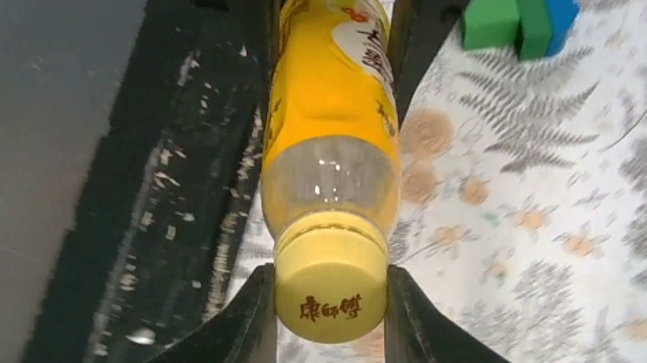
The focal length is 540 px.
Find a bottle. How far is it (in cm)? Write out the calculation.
Position in the image: (332, 153)
Opposite edges: (262, 158), (401, 165)
Apparent size = √((401 - 262)² + (165 - 158)²) = 139 px
Physical size ≈ 4.4 cm
Distance from the camera = focal length · physical size / apparent size = 540 · 4.4 / 139 = 17.1 cm
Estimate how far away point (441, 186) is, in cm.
38.3
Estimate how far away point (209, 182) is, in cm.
41.7
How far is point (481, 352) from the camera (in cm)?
8.8
